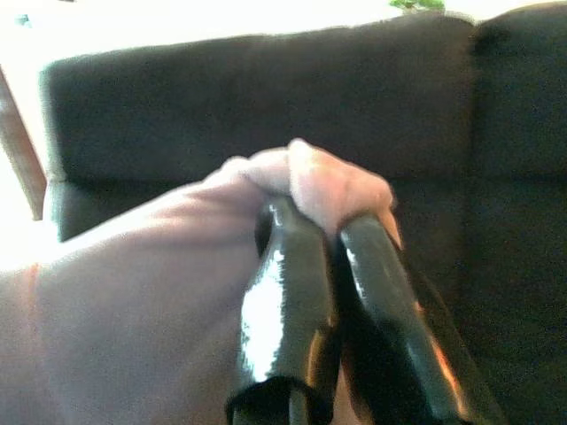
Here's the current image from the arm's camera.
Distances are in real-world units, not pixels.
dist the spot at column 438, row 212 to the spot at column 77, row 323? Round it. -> 46 centimeters
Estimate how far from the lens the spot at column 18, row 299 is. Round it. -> 8 centimeters
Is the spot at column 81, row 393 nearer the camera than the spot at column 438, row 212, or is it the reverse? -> the spot at column 81, row 393
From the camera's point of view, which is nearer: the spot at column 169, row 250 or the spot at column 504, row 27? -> the spot at column 169, row 250
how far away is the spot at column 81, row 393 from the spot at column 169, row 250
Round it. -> 4 centimeters
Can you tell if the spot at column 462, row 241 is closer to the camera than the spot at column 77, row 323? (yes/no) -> no
